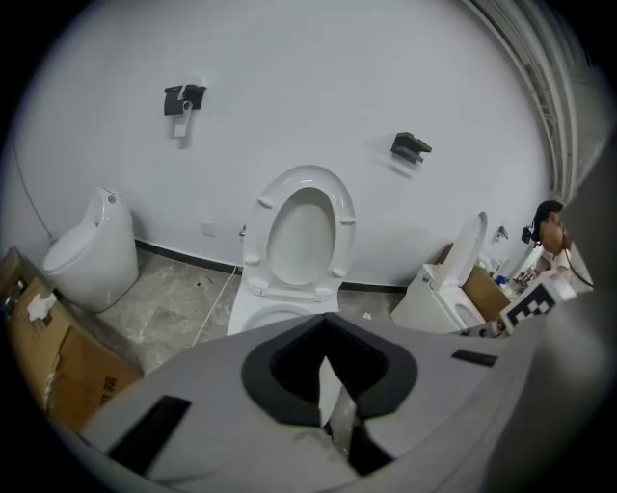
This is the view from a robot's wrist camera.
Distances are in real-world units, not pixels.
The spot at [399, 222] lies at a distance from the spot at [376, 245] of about twenty centimetres.
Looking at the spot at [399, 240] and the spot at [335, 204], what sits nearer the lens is the spot at [335, 204].
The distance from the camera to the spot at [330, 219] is forty-five centimetres.
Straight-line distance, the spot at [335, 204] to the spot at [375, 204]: forty-four centimetres.
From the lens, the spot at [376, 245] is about ninety-two centimetres away.
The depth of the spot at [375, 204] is seventy-six centimetres.
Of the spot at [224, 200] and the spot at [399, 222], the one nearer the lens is the spot at [224, 200].
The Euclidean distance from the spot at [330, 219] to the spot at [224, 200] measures sixty centimetres.
